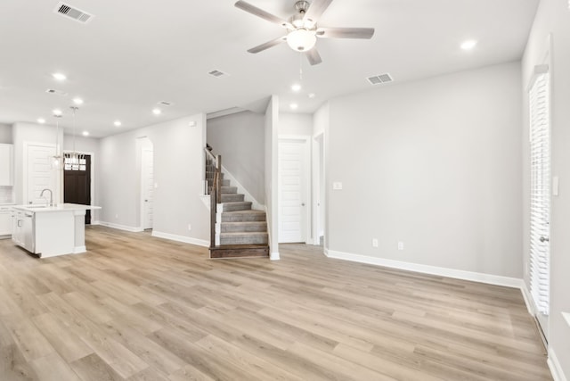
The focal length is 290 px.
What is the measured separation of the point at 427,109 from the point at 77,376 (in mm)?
4967

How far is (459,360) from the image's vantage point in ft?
7.07

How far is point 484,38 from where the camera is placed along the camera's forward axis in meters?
3.25

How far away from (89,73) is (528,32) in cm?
563

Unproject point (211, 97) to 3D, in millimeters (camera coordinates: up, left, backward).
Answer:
(1762, 1398, -5516)

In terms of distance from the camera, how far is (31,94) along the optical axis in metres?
5.19

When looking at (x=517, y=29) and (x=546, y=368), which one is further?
(x=517, y=29)

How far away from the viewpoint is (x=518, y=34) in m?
3.14

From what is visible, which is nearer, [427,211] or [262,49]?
[262,49]

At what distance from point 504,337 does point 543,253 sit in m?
0.86

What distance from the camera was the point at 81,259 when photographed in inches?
204

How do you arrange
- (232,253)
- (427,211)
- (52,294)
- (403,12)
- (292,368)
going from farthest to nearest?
(232,253), (427,211), (52,294), (403,12), (292,368)

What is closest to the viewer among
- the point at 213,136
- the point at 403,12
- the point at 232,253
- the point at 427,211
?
the point at 403,12

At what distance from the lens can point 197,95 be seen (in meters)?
5.36

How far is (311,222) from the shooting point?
6688 mm

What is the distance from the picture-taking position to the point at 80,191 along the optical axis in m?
9.58

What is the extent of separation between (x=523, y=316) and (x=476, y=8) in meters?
3.03

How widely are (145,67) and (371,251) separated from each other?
4468 millimetres

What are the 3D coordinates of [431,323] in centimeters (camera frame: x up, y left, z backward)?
(-126, -139, -275)

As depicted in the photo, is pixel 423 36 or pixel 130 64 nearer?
pixel 423 36

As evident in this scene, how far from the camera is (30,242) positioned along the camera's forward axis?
17.7 feet

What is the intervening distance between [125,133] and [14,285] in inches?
238

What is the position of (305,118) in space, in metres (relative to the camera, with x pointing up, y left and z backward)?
(1.64, -0.46, -6.61)
